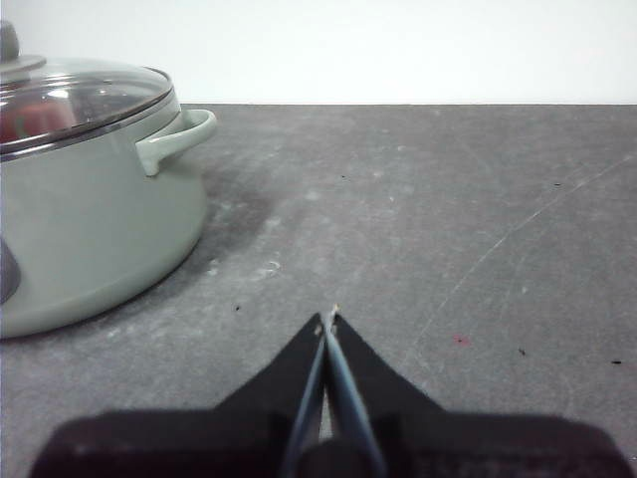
Q1. How far away from the viewer does point (9, 154) sit in mm? Format: JSON
A1. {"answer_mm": 248}

Q2. What's the distance to point (304, 454) from the camera position in mm? Format: JSON
A2. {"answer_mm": 85}

Q3. camera to point (70, 358) distance pls
In mm, please. Format: JSON
A3. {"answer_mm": 300}

